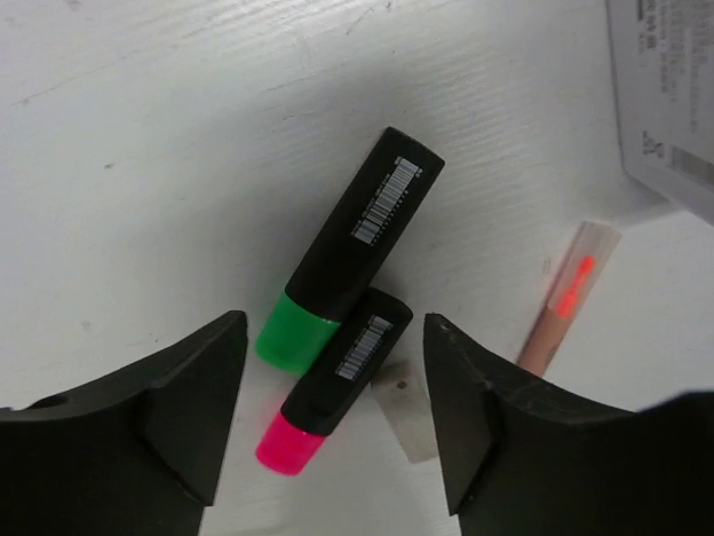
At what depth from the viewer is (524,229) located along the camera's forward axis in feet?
0.575

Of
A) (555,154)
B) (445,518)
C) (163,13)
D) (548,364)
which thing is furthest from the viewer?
(445,518)

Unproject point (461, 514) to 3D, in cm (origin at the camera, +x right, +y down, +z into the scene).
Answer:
(2.4, 5.5, 10.0)

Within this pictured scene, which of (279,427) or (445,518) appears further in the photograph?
(445,518)

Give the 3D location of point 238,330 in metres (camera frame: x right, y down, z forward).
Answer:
(-0.038, 0.020, 0.142)

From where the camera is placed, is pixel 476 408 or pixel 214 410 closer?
pixel 476 408

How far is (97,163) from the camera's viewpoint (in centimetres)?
16.0

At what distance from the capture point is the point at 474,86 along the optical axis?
151mm

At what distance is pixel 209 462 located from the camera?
11.3 centimetres

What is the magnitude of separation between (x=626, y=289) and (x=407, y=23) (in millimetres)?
138

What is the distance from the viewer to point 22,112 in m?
0.152

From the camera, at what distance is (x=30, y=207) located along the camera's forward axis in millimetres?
167

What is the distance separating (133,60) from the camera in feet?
0.475

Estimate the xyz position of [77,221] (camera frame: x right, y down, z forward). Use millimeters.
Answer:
(-108, -18, 170)

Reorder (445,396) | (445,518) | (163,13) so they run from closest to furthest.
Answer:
(445,396) → (163,13) → (445,518)

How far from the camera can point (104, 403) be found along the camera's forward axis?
0.237 feet

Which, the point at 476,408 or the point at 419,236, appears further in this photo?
the point at 419,236

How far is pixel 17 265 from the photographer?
0.178 meters

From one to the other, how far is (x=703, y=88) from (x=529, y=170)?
5.9 centimetres

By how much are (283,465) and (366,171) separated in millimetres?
144

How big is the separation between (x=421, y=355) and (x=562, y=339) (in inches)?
2.36

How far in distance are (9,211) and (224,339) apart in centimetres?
11.3

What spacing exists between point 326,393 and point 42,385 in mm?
136
